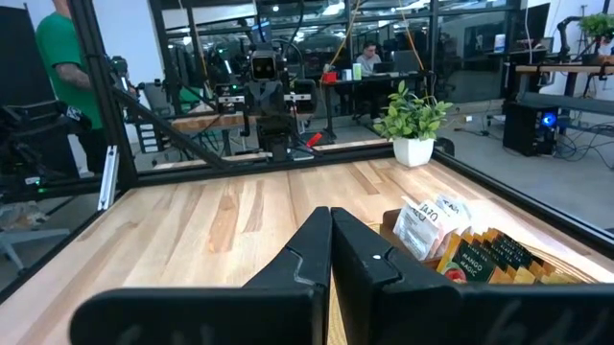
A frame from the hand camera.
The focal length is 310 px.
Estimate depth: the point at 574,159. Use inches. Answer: 118.3 in
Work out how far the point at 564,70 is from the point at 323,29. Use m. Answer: 2.533 m
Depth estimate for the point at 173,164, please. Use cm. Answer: 88.2 cm
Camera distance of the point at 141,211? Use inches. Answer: 23.9 in
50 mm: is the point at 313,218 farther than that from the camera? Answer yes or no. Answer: yes
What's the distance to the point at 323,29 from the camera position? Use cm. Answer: 387.1 cm
